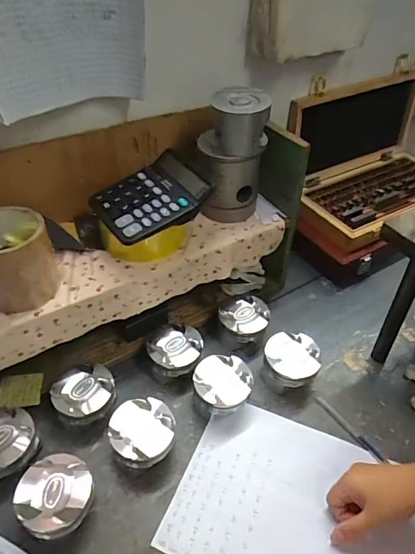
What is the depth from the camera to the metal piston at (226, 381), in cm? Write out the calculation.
Edges: (192, 383), (253, 383)
Real size across the line of sight ≈ 8.5 cm
Apparent size = 253 - 192 = 61 px
Focal length ≈ 420 px
Depth = focal length × real size / apparent size = 420 × 8.5 / 61 = 58.5 cm
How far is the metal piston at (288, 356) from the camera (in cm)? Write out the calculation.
Edges: (263, 360), (321, 360)
Real size across the line of sight ≈ 8.5 cm
Apparent size = 321 - 263 = 58 px
Depth = focal length × real size / apparent size = 420 × 8.5 / 58 = 61.6 cm
